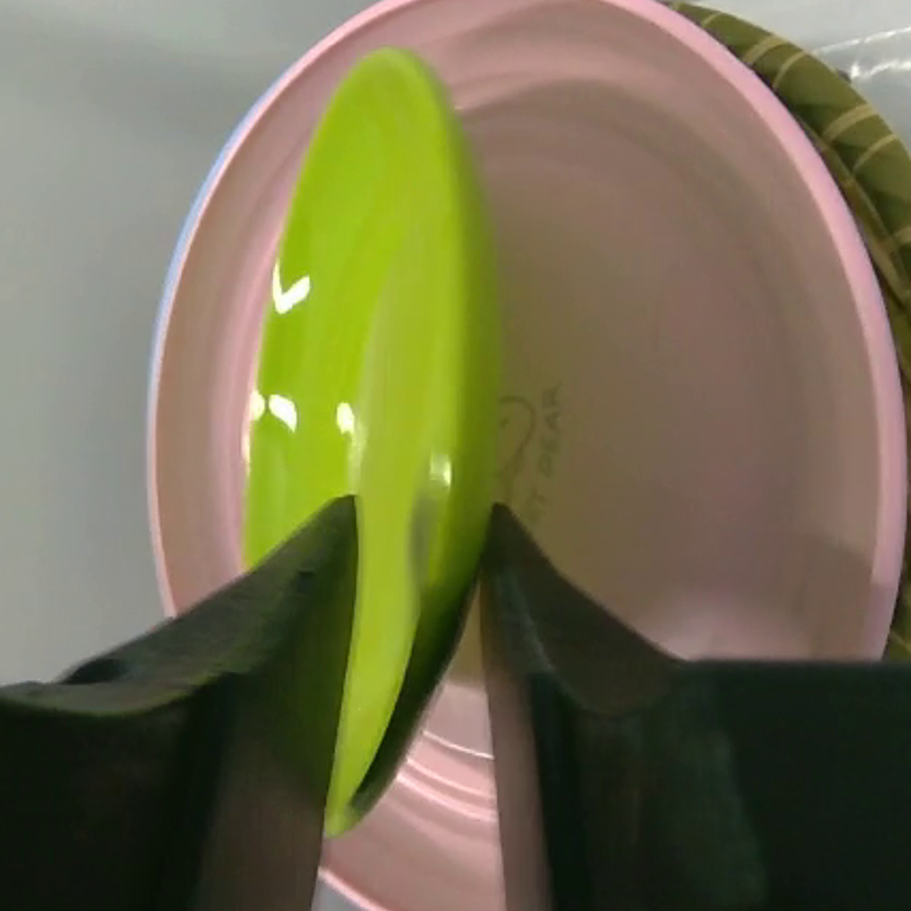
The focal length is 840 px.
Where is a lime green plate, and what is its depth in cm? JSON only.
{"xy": [378, 361], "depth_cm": 17.2}
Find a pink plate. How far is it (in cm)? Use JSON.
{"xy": [700, 410], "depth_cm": 15.9}
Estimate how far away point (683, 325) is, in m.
0.159
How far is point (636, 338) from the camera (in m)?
0.168
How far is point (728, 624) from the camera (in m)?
0.155
